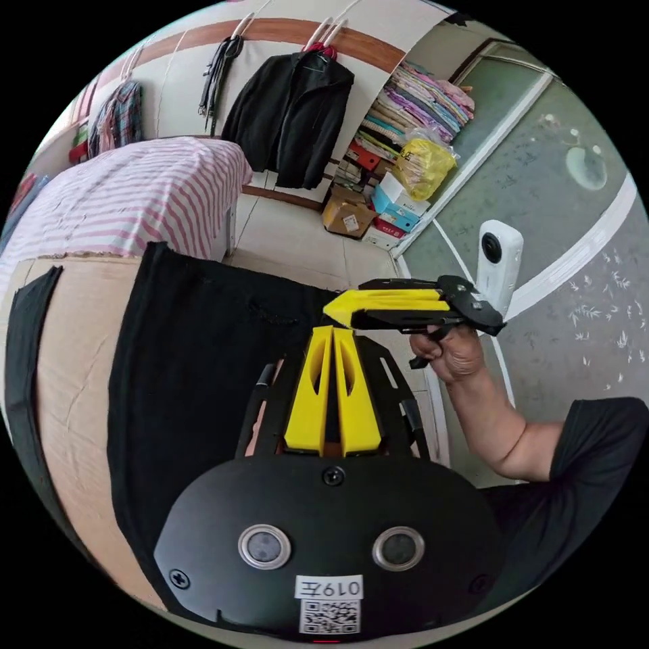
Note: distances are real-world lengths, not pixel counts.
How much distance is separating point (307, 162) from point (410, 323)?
1570mm

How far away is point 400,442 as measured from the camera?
0.195 ft

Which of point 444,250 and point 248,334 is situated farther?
point 444,250

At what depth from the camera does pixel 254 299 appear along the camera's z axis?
23.8 cm

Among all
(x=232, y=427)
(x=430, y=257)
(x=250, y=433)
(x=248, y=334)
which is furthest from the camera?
(x=430, y=257)

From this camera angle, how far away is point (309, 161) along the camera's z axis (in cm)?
108.6

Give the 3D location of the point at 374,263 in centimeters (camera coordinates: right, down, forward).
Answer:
(45.3, -62.9, 174.5)

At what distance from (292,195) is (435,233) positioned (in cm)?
141.5

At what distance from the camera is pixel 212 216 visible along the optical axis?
0.513 m

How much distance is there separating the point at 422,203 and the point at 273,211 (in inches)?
53.55

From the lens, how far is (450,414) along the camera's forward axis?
1.131 m

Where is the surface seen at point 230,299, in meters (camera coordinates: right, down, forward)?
(-0.123, -0.037, 0.223)

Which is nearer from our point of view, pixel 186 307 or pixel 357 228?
pixel 186 307

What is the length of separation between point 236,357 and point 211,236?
0.588 metres

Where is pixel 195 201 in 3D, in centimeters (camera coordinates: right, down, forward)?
(-36.1, -34.7, 37.3)

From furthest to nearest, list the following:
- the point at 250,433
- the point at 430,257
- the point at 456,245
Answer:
the point at 430,257, the point at 456,245, the point at 250,433

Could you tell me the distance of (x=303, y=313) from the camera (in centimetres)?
25.7

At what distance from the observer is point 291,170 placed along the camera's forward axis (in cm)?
111.6

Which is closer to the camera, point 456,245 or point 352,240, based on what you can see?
point 456,245

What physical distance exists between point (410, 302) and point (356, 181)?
2.214 meters

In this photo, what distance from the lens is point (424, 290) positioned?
165 mm

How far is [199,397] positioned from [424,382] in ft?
4.853

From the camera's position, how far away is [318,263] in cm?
143.2
